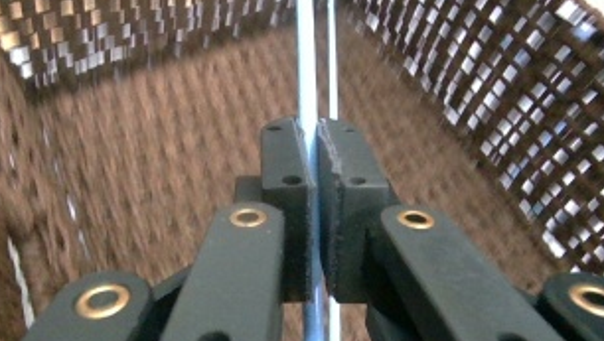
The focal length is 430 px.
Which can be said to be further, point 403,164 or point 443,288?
point 403,164

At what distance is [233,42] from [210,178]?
0.12m

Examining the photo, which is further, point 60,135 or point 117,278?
point 60,135

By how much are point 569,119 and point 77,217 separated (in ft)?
0.86

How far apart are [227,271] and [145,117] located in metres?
0.23

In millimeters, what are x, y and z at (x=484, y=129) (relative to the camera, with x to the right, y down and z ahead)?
(114, -25, 274)

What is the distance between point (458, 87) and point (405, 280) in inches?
9.50

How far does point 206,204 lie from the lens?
244 mm

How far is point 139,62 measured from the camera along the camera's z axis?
0.973 ft

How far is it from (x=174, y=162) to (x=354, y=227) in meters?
0.19

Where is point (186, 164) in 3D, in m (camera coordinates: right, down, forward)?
(-0.070, -0.003, 0.257)

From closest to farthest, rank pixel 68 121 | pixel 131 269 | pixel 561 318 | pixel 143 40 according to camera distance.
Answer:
1. pixel 561 318
2. pixel 131 269
3. pixel 68 121
4. pixel 143 40

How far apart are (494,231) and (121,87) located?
25.4cm

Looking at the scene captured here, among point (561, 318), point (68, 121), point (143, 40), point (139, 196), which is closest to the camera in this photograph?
point (561, 318)

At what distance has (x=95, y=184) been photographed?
0.791ft

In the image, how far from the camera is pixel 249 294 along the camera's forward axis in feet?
0.20

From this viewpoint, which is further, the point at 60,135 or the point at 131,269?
the point at 60,135

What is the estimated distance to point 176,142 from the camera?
265mm

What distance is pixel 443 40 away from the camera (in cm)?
28.2

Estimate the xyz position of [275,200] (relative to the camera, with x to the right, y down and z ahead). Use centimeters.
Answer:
(-0.6, 0.6, 8.9)

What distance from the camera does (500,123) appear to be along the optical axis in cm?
26.3

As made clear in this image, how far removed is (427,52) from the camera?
0.981 ft

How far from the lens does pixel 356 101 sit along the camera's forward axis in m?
0.31
